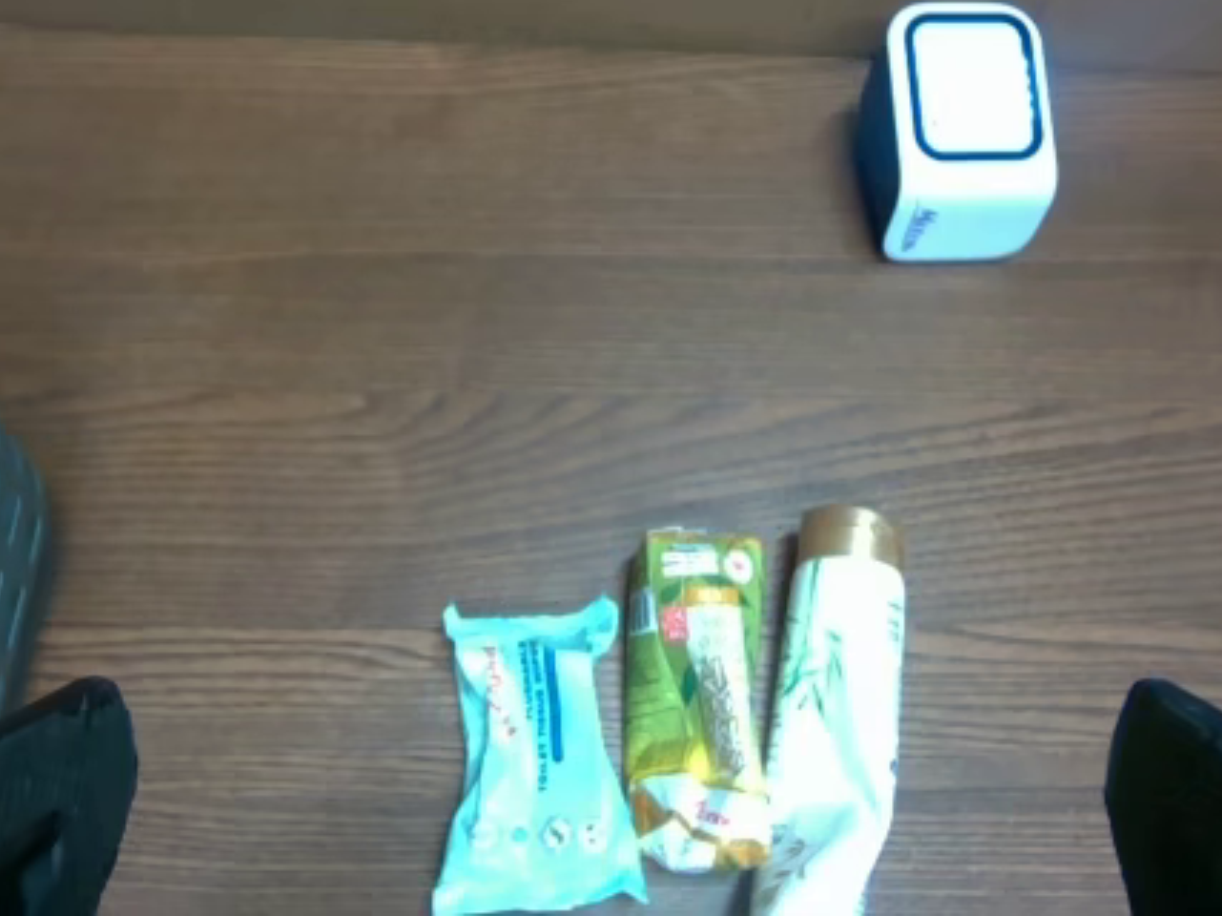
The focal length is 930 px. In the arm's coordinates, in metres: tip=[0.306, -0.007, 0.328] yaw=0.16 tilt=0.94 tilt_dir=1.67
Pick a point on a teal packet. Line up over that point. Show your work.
Teal packet: pixel (539, 857)
Spot straight below the gripper: (539, 846)
Error right in the image ≈ 0.000 m
Error up in the image ≈ -0.004 m
Image right, in the arm's axes = (cos(yaw), sin(yaw)) = (cos(0.16), sin(0.16)) = (0.987, 0.159)
Image up, in the arm's axes = (-sin(yaw), cos(yaw)) = (-0.159, 0.987)
Move = error right · image right + error up · image up = 0.000 · (0.987, 0.159) + (-0.004) · (-0.159, 0.987) = (0.001, -0.004) m
Target = tip + move = (0.306, -0.007) + (0.001, -0.004) = (0.307, -0.011) m
Length of the move = √(0.001² + (-0.004)²) = 0.004 m
Lined up already (within 0.02 m)? 0.004 < 0.02, so yes
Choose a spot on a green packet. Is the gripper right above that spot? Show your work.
Green packet: pixel (699, 573)
Spot straight below the gripper: (539, 846)
Error right in the image ≈ 0.064 m
Error up in the image ≈ 0.106 m
Image right, in the arm's axes = (cos(yaw), sin(yaw)) = (cos(0.16), sin(0.16)) = (0.987, 0.159)
Image up, in the arm's axes = (-sin(yaw), cos(yaw)) = (-0.159, 0.987)
Move = error right · image right + error up · image up = 0.064 · (0.987, 0.159) + 0.106 · (-0.159, 0.987) = (0.046, 0.115) m
Target = tip + move = (0.306, -0.007) + (0.046, 0.115) = (0.352, 0.108) m
Length of the move = √(0.046² + 0.115²) = 0.124 m
Lined up (within 0.02 m)? 0.124 ≥ 0.02, so no
